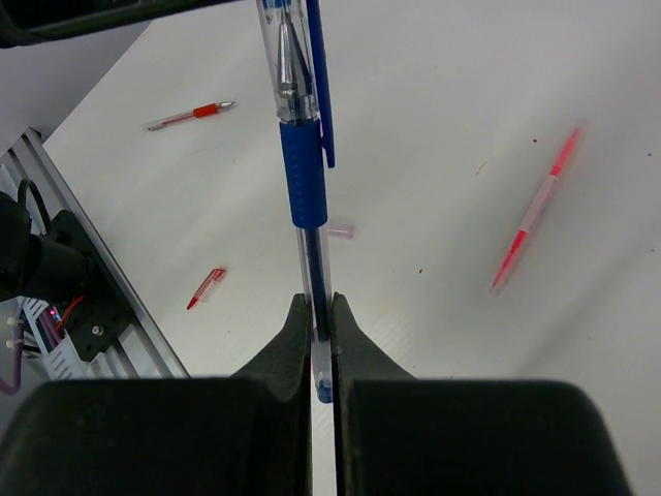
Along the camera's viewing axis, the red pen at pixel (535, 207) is 0.296 m out.
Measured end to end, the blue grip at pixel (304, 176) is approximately 0.027 m.
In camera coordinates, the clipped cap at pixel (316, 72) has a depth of 0.090 m.
